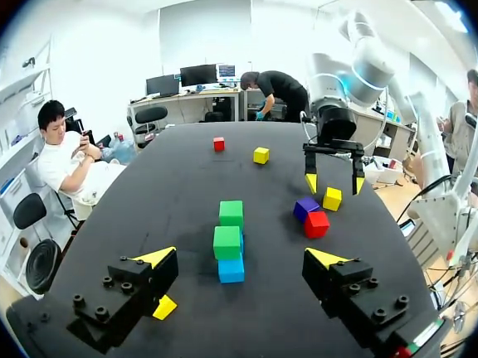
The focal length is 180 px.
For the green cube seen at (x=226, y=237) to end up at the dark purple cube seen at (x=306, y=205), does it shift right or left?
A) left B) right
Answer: B
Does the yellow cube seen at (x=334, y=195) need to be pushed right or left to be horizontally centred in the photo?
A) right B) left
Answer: B
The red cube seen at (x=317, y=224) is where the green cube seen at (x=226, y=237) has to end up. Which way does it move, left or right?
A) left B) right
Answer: B
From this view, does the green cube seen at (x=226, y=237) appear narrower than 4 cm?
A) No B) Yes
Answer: B
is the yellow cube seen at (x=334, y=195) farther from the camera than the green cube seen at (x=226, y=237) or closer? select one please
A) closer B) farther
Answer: B
